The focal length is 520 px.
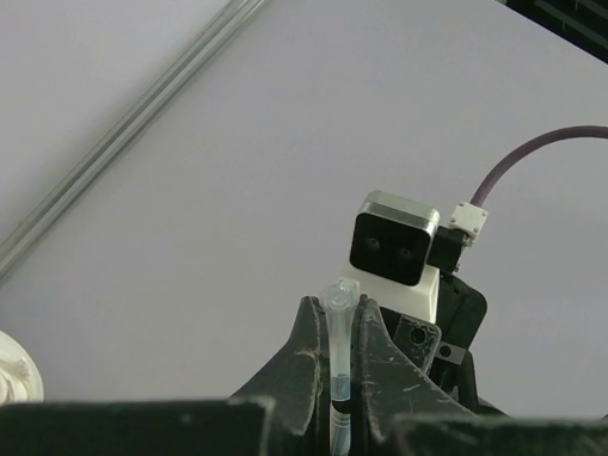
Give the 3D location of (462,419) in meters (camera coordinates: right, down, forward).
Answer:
(0.011, 0.013, 0.034)

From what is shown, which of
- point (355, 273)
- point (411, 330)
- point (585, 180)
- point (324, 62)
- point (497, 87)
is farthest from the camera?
point (324, 62)

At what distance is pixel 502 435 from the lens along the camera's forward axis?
0.03m

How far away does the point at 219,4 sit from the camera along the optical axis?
882mm

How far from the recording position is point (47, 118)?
2.518 ft

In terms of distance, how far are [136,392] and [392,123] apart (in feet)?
1.84

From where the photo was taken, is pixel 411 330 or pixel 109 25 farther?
pixel 109 25

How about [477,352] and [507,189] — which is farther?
[507,189]

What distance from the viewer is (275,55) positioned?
34.34 inches

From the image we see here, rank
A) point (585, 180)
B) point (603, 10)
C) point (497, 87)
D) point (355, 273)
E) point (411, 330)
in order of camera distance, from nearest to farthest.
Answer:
point (411, 330)
point (355, 273)
point (585, 180)
point (497, 87)
point (603, 10)

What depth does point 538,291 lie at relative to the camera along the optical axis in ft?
2.30

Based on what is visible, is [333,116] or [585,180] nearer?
[585,180]

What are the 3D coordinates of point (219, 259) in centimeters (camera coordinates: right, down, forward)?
(-12.8, 4.9, 80.1)

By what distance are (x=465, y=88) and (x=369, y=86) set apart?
0.15 metres

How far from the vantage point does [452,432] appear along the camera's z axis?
1.28 inches

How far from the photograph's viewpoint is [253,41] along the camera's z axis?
2.909ft

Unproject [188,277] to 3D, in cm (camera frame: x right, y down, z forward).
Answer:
(-17.6, 7.6, 80.3)

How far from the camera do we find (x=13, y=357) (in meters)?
0.67

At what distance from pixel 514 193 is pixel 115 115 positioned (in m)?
0.64

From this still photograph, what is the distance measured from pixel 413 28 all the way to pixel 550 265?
43.6cm

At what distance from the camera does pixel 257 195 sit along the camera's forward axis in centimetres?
81.6

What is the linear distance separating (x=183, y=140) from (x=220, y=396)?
0.41m

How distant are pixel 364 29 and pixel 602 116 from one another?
1.303ft
